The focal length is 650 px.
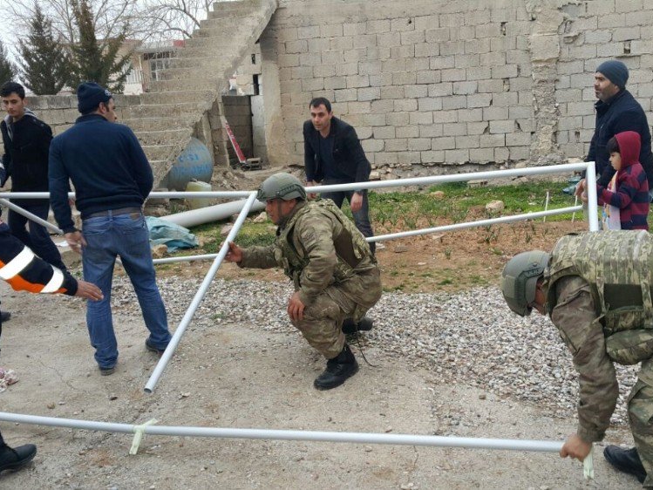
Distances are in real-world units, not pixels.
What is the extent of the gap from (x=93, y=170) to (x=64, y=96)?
6.74 metres

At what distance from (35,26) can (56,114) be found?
15259 millimetres

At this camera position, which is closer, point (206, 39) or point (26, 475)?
point (26, 475)

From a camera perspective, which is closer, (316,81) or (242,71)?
(316,81)

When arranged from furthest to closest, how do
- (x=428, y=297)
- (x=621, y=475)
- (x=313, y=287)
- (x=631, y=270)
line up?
(x=428, y=297) > (x=313, y=287) > (x=621, y=475) > (x=631, y=270)

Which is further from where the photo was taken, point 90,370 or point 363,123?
point 363,123

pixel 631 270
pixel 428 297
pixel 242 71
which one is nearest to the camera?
pixel 631 270

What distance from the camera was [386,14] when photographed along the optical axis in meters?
12.2

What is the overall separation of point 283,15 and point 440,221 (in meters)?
6.31

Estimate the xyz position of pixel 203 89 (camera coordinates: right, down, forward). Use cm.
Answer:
(-217, -274, 1147)

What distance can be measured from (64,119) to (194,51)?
3.31 m

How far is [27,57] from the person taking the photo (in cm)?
2194

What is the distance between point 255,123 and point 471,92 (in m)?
5.89

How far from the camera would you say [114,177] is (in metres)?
4.07

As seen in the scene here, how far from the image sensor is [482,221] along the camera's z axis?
5.48 metres

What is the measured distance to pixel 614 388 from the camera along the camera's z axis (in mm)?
2423

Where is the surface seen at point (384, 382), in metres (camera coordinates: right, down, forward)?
(0.35, 0.83, 3.93)

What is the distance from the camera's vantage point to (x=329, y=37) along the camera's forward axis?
12664 mm

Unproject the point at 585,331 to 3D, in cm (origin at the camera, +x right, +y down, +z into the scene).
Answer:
(96, 32, 242)

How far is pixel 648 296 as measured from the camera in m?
2.41

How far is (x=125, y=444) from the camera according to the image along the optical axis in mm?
3467

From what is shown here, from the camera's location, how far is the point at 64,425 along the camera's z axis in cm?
347

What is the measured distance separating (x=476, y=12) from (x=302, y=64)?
344 centimetres
